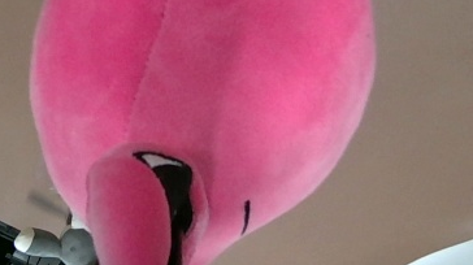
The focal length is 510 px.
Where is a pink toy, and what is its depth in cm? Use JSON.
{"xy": [204, 34], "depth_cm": 16.7}
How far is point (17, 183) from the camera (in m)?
1.066
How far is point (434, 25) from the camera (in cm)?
54.2
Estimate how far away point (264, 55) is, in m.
0.165
